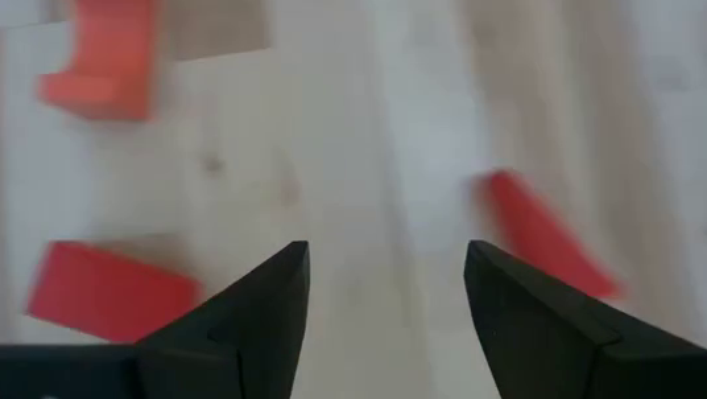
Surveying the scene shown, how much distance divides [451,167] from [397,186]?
2.5 cm

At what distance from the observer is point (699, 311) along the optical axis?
0.617 feet

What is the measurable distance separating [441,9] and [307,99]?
2.88 inches

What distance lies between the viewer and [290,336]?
0.083m

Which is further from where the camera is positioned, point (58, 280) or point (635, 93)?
point (635, 93)

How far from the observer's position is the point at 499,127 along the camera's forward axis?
0.188 meters

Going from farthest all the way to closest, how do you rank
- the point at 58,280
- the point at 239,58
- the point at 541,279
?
1. the point at 239,58
2. the point at 58,280
3. the point at 541,279

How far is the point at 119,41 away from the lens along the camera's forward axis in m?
0.167

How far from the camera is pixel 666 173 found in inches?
7.51

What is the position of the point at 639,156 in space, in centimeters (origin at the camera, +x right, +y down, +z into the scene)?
(12.9, -1.9, 19.1)

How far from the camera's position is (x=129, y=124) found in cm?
18.1

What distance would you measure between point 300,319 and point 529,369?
45 millimetres

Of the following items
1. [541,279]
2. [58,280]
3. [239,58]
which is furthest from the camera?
[239,58]

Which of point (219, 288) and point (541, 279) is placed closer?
point (541, 279)

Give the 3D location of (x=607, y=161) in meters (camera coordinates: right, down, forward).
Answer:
(0.114, -0.017, 0.190)

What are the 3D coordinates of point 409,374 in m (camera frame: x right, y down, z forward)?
(0.024, 0.073, 0.181)

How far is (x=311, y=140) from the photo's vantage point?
18.4cm

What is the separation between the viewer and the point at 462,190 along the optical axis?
18.6 cm

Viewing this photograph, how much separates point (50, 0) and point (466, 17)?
0.606 ft

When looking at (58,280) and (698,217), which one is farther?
(698,217)

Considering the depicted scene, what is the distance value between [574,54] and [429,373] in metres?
0.156

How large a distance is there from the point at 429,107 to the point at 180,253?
0.124 meters

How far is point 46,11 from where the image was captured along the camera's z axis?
18.2 cm
